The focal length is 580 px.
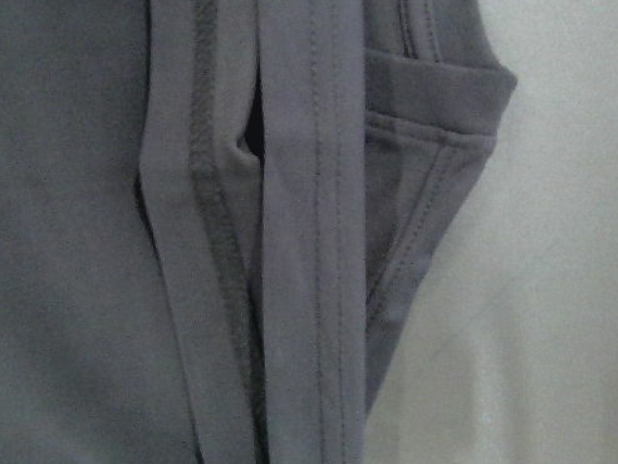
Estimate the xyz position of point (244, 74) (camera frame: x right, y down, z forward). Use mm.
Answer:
(-17, -42, 154)

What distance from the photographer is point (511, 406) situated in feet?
0.570

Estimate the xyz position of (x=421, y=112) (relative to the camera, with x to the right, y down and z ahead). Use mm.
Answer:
(32, -35, 169)

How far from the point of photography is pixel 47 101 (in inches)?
6.09

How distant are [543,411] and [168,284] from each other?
0.116 metres

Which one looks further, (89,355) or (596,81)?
(596,81)

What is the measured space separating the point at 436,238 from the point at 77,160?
0.103 metres

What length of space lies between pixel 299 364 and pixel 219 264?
0.035 meters

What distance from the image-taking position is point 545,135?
174mm

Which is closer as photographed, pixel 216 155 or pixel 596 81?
pixel 216 155

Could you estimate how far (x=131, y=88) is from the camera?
15.7cm

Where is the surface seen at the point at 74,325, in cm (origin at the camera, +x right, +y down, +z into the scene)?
(-6.3, 2.5, 15.4)

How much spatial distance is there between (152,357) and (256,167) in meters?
0.059

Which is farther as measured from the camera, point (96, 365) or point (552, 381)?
point (552, 381)

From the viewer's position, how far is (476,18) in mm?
171

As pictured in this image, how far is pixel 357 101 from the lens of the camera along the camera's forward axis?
15.9 centimetres

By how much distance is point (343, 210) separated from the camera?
6.23 inches

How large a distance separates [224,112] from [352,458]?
3.93 inches

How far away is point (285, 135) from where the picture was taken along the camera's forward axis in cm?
15.4

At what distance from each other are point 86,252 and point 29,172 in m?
0.026

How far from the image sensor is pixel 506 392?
6.83 inches
